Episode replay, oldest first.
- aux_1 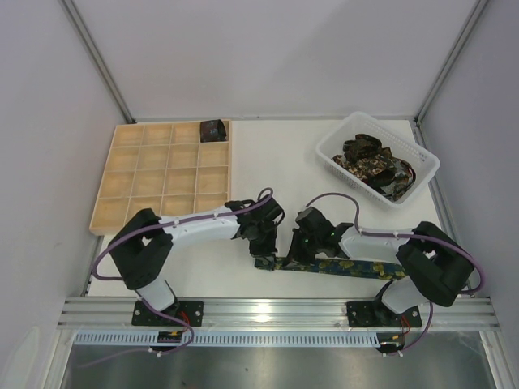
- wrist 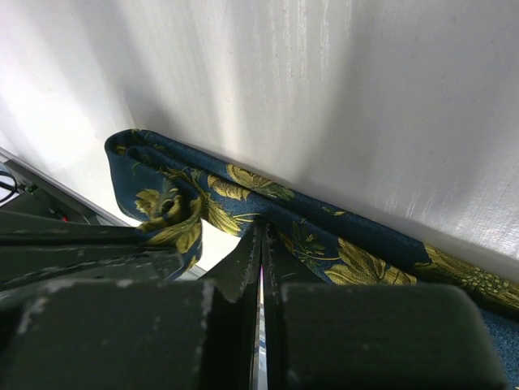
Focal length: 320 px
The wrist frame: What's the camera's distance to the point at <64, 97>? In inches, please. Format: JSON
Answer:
{"estimate_in": 8.3}
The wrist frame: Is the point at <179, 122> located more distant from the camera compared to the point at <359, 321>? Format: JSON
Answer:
{"estimate": true}
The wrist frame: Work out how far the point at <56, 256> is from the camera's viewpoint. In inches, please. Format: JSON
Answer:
{"estimate_in": 4.1}
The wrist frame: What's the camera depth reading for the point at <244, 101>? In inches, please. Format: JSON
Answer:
{"estimate_in": 4.9}
